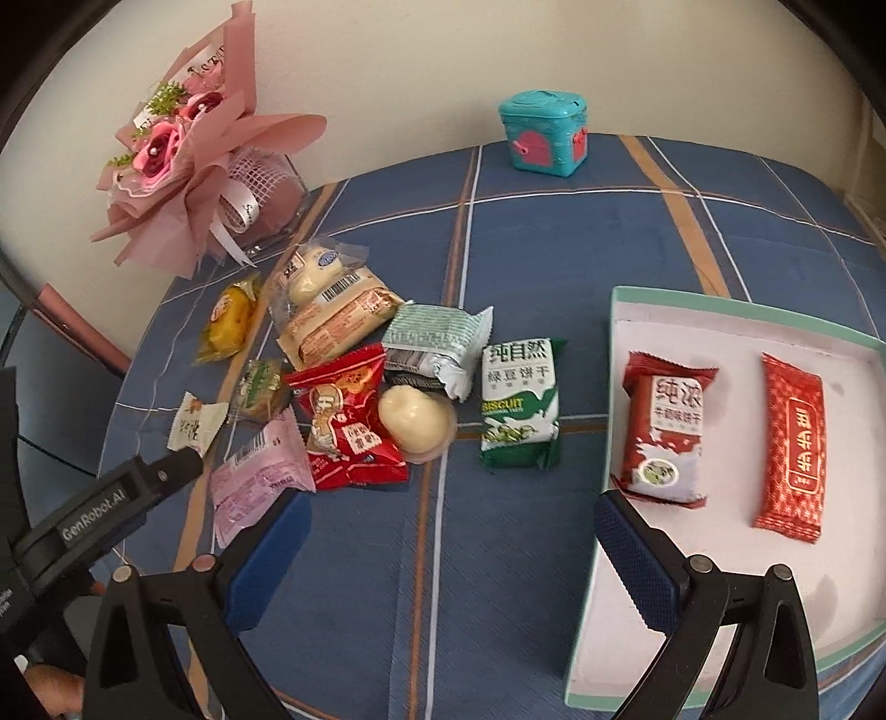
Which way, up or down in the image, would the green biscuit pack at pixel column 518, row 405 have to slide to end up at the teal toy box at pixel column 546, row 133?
Up

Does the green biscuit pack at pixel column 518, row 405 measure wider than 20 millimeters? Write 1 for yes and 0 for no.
1

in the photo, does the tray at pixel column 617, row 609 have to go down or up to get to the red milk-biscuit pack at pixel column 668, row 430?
Up

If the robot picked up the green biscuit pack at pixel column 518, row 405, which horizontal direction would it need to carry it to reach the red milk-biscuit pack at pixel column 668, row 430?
Right

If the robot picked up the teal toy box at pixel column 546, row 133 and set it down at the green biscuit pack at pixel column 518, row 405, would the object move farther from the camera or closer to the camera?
Closer

